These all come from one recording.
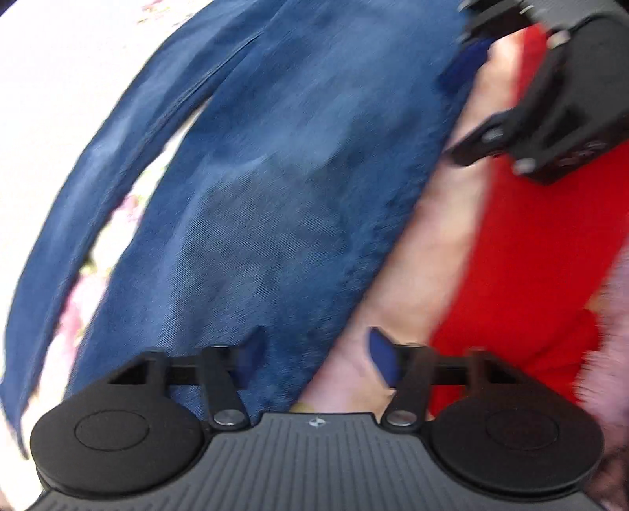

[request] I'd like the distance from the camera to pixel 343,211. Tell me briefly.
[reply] I'd say 6.7 inches.
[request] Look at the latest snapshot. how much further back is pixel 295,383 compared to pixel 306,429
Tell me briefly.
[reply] By about 4.0 inches.
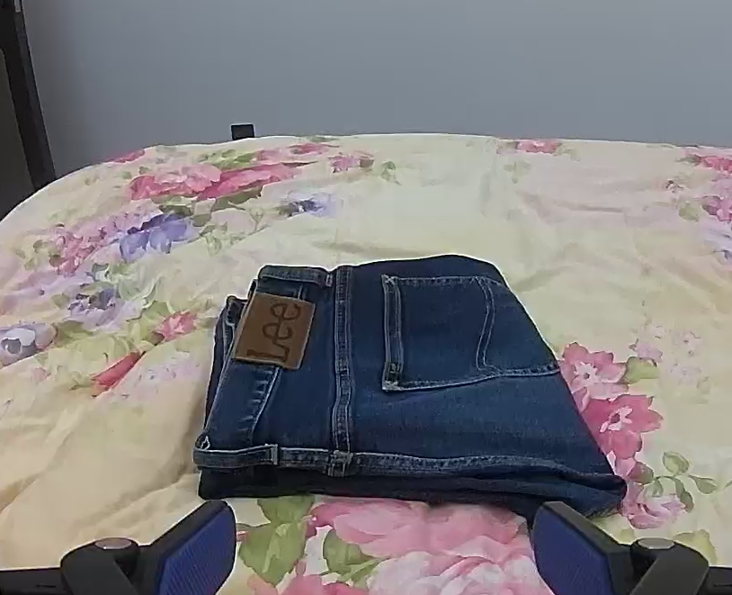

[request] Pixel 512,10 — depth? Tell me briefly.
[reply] About 74.5 inches.
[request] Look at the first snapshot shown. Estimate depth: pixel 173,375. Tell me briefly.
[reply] That's 3.3 inches.
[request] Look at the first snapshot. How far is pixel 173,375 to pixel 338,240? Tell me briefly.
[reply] Just about 4.5 inches.
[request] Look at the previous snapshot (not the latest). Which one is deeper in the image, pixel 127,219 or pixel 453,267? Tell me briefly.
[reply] Pixel 127,219 is the more distant one.
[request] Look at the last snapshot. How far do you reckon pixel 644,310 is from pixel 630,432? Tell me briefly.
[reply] About 7.0 inches, straight-line.
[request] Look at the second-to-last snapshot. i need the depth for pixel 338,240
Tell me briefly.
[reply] Estimated at 6.6 inches.
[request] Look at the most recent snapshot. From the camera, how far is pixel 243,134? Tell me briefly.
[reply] That's 90.4 inches.
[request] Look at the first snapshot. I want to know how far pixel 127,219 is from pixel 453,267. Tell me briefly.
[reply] Around 10.5 inches, point to point.
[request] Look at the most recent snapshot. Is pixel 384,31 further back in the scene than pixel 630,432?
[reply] yep
